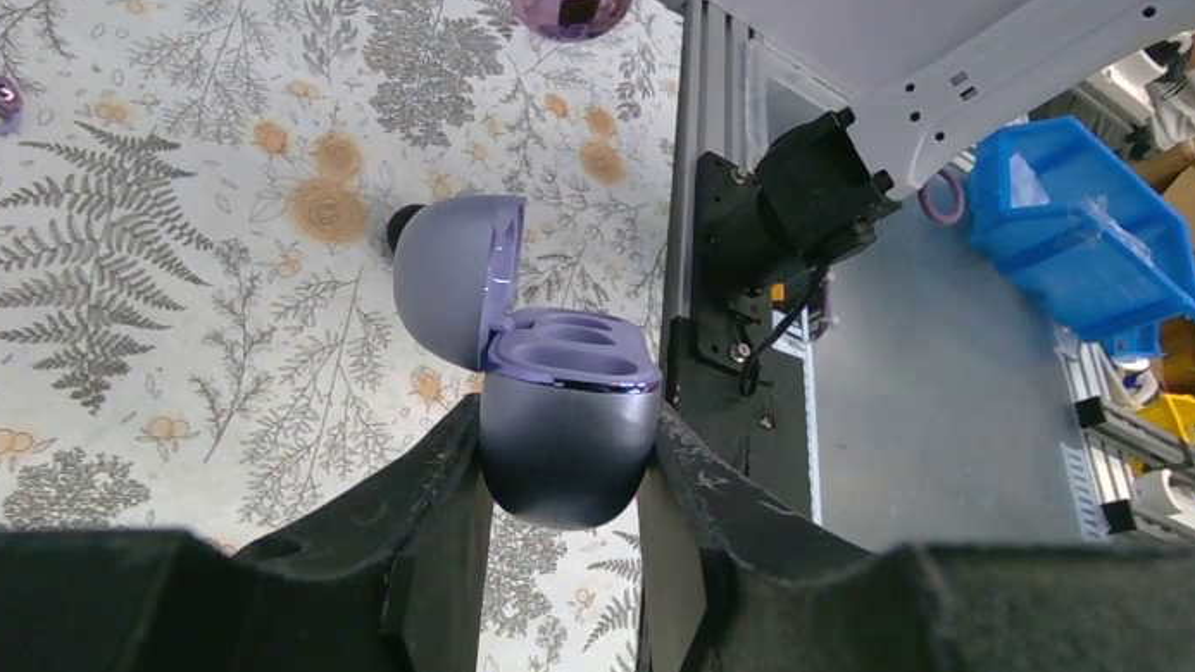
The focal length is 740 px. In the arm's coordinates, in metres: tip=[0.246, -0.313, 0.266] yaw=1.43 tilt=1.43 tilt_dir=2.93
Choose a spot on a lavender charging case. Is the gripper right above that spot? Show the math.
Lavender charging case: pixel (563, 359)
Going straight down, the gripper lands at: (563, 412)
Error right in the image: about -0.019 m
Error up in the image: about -0.010 m (measured parallel to the ground, though from here the point appears above the landing spot)
Image right, in the arm's axes = (cos(yaw), sin(yaw)) = (cos(1.43), sin(1.43)) = (0.140, 0.990)
Image up, in the arm's axes = (-sin(yaw), cos(yaw)) = (-0.990, 0.140)
Move = error right * image right + error up * image up = -0.019 * (0.140, 0.990) + (-0.010) * (-0.990, 0.140) = (0.007, -0.020) m
Goal = tip + move = (0.246, -0.313) + (0.007, -0.020) = (0.253, -0.333) m
Distance to move = sqrt(0.007^2 + (-0.020)^2) = 0.021 m
Lined up (within 0.02 m)? 0.021 >= 0.02, so no
